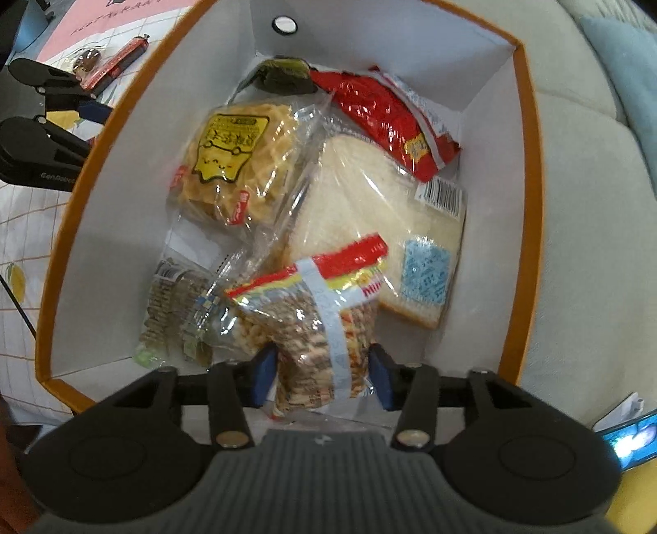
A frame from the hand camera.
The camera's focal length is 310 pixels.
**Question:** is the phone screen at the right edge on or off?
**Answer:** on, it's lit up

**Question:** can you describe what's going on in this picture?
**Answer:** a black two-jawed gripper is reaching over a white container with an orange-brown rim that holds packaged food, including waffles, sliced bread and a bag of nutty-looking snacks. there's a pale couch on the right and a white grid-patterned surface on the left. part of another black gripper shows at the left edge.

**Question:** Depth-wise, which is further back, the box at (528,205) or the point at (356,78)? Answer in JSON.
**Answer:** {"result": "point at (356,78)"}

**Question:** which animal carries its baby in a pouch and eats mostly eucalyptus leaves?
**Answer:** the koala

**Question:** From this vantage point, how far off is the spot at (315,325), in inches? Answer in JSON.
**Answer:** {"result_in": 5.3}

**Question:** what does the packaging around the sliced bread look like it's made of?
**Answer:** it looks like thin clear plastic.

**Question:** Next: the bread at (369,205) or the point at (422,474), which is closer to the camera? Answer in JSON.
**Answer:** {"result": "point at (422,474)"}

